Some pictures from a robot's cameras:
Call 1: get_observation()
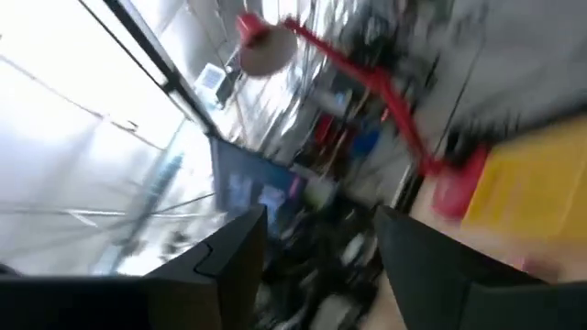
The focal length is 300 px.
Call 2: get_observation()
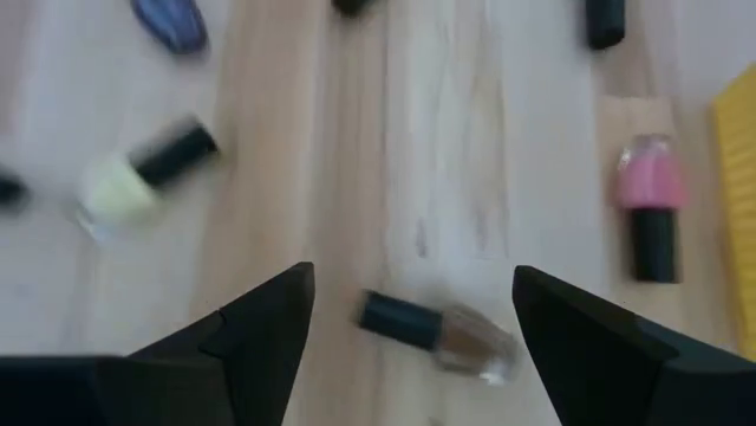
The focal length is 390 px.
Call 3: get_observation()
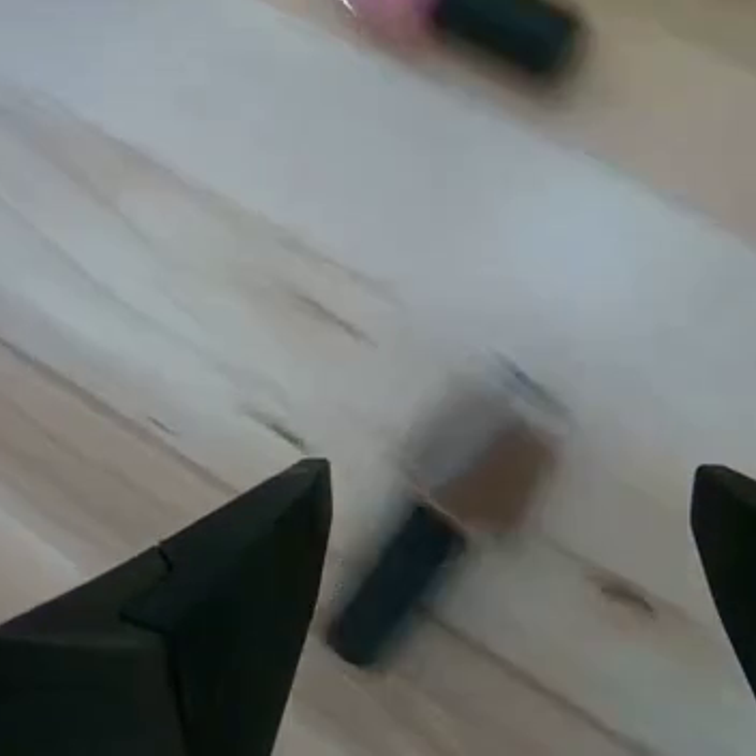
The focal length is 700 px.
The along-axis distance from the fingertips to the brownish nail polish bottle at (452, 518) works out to 28mm.
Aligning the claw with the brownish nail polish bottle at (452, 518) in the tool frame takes 10mm to the left and 22mm down.
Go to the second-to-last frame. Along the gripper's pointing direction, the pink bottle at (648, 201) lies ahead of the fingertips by 55mm.
